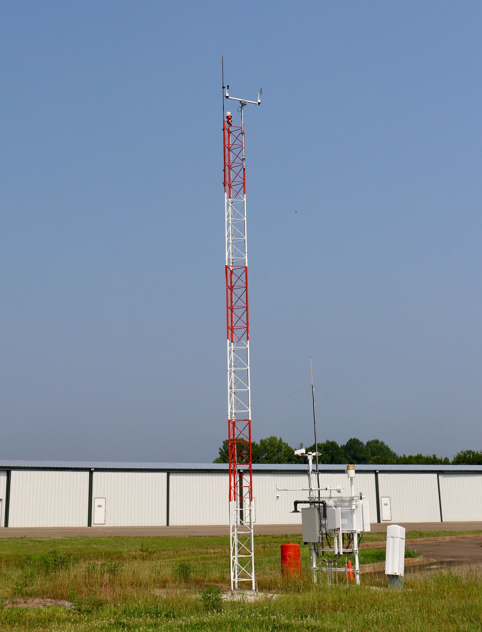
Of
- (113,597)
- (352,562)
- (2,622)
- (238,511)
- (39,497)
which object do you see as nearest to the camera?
(2,622)

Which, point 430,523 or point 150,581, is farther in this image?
point 430,523

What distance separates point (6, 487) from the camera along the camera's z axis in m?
41.9

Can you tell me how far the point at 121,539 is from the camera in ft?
109

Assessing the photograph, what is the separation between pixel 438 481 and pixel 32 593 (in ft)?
139

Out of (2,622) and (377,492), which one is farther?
(377,492)

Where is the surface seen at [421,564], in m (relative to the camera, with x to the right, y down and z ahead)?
(6.16, 8.50, 22.33)

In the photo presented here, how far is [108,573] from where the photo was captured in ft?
59.7

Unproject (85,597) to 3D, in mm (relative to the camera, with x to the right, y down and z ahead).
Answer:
(-3693, 6675, 15461)

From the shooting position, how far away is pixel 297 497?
48031 mm

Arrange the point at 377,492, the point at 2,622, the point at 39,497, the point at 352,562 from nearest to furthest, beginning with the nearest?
the point at 2,622 < the point at 352,562 < the point at 39,497 < the point at 377,492

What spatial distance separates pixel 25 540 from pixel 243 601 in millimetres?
20969

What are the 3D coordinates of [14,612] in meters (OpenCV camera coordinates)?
(-4.64, 6.08, 13.38)

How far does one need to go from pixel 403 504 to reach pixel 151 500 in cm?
1995

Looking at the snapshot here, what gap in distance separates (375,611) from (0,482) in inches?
1377

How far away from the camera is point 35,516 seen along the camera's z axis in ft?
138

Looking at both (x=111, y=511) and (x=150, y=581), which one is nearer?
(x=150, y=581)

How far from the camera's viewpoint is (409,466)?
174 feet

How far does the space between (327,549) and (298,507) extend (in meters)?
31.0

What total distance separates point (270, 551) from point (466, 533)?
16.0m

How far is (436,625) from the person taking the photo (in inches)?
438

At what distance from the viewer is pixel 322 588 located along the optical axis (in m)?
15.3

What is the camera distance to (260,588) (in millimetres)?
17250
